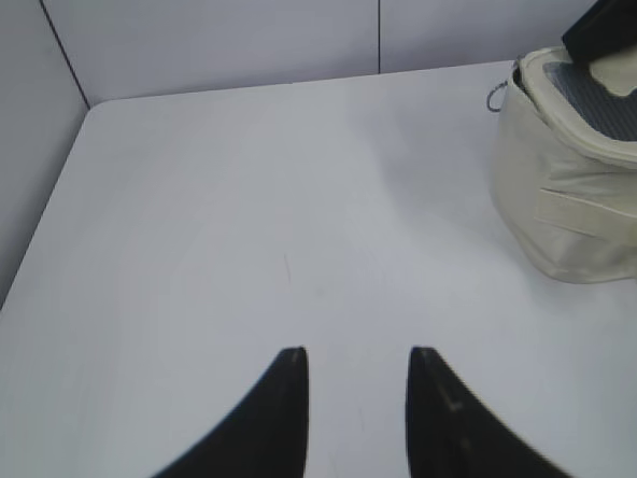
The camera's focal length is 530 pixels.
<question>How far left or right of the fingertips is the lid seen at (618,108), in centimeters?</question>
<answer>right: 19.5</answer>
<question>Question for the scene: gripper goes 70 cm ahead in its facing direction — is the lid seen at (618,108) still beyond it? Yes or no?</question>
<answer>No.</answer>
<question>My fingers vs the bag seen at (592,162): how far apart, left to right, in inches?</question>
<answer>right: 6.5</answer>
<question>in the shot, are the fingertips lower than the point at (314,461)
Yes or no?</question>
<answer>No.</answer>
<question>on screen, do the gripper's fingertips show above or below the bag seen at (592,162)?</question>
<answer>Below.</answer>
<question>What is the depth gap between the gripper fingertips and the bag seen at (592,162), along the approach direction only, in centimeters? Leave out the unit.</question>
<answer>26.2</answer>
